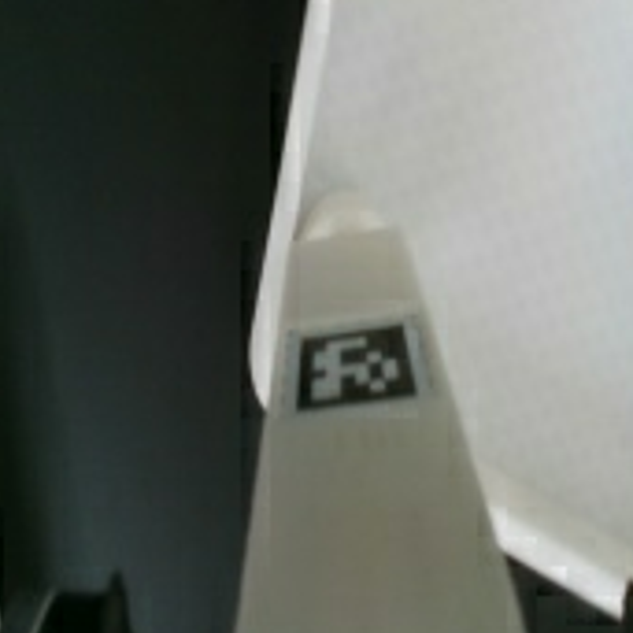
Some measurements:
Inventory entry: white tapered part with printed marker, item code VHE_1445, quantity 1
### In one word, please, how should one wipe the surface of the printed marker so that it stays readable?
Gently

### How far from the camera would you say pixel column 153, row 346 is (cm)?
Close to 19.9 cm.

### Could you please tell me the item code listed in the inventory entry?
The item code listed is VHE_1445.

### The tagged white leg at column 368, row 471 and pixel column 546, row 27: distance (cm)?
~13.4 cm

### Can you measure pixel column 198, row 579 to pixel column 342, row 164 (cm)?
That's roughly 9.8 cm.

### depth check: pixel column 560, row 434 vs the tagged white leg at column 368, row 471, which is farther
Looks like pixel column 560, row 434.

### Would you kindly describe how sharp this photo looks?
The photo looks rather soft and blurry, with little fine detail.

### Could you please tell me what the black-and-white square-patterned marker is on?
The marker is on the pale, tapering piece in the middle of the view.

